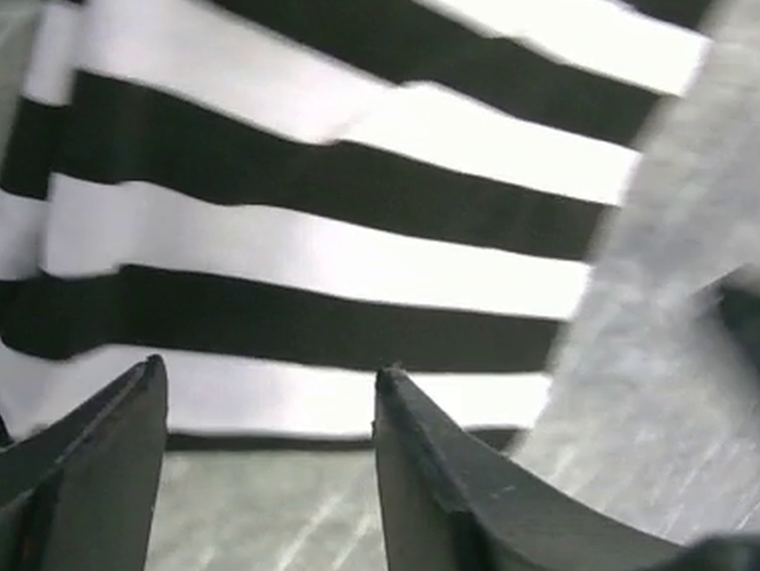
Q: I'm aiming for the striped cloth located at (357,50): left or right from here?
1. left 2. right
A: 2. right
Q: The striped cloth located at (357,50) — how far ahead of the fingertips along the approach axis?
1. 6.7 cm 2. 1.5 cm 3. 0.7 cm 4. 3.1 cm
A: 1. 6.7 cm
